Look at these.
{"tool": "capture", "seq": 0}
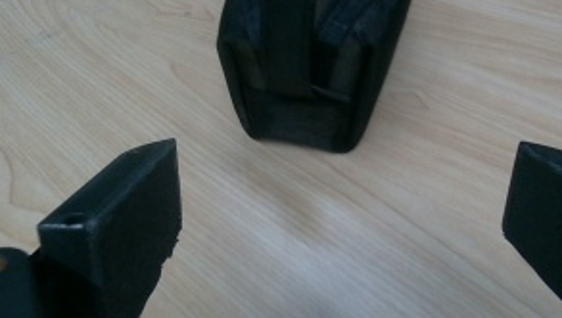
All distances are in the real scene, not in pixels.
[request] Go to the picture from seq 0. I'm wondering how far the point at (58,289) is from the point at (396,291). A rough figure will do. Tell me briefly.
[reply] Somewhere around 12 centimetres.
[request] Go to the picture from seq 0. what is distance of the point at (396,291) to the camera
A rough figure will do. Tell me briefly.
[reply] About 15 centimetres.
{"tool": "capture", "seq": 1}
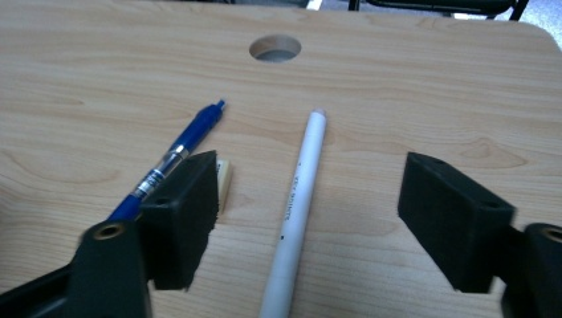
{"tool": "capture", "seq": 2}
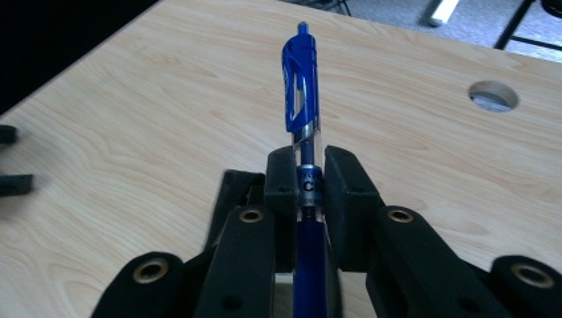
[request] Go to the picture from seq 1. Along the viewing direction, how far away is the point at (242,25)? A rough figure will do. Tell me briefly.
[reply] About 31 centimetres from the camera.
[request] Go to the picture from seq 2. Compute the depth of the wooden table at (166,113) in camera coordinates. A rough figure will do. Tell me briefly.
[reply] Roughly 36 centimetres from the viewpoint.
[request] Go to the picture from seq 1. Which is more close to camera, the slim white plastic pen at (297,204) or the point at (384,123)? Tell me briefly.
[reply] Pretty sure it's the slim white plastic pen at (297,204).
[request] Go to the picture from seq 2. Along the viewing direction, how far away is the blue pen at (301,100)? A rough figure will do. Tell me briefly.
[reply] 11 centimetres, roughly.
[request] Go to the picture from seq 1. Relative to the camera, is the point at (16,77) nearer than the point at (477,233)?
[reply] no
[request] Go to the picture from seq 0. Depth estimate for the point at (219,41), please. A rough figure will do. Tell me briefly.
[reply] About 17 centimetres from the camera.
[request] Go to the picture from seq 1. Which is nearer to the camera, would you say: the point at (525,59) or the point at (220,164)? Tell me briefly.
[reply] That's the point at (220,164).
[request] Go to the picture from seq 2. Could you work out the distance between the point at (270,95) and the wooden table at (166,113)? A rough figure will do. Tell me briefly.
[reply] Roughly 13 centimetres in a straight line.
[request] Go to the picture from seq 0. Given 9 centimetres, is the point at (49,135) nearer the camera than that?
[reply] no
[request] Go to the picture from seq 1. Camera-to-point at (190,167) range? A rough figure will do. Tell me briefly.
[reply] Maybe 9 centimetres.
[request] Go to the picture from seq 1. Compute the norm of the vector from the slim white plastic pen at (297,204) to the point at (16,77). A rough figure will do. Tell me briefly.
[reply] Close to 30 centimetres.
